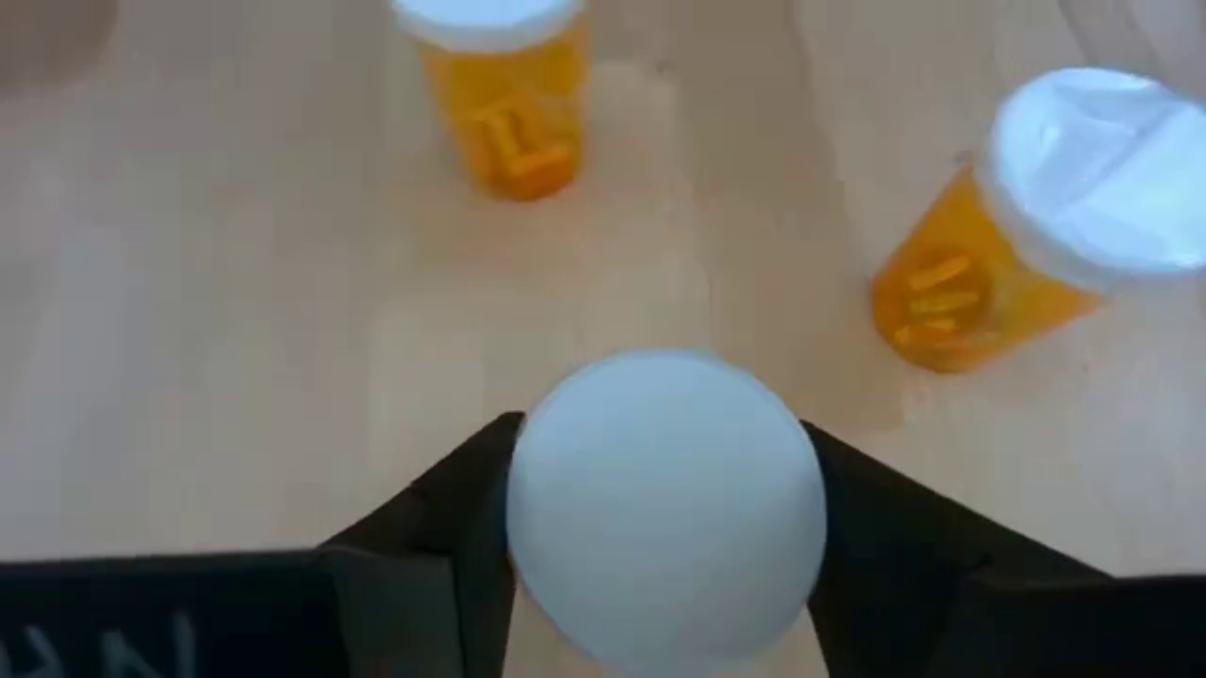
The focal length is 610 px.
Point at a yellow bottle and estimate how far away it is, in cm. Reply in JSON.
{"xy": [1065, 219], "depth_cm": 10.8}
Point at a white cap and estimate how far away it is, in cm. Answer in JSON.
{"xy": [1090, 172], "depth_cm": 11.1}
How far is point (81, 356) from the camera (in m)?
0.16
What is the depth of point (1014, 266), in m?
0.12
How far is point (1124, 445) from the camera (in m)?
0.16
